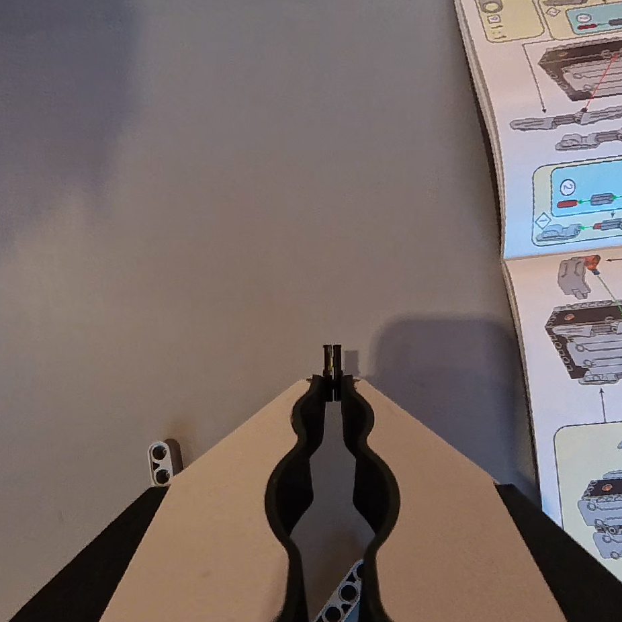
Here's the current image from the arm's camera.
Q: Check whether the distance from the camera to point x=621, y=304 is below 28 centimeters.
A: Yep
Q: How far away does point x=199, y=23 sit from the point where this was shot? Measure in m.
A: 0.253 meters
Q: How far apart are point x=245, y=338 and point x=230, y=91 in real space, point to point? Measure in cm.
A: 10.2 centimeters
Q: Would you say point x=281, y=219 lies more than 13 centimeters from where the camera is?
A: Yep
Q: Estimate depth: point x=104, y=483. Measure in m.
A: 0.180 meters
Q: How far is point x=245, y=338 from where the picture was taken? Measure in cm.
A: 19.6 centimeters
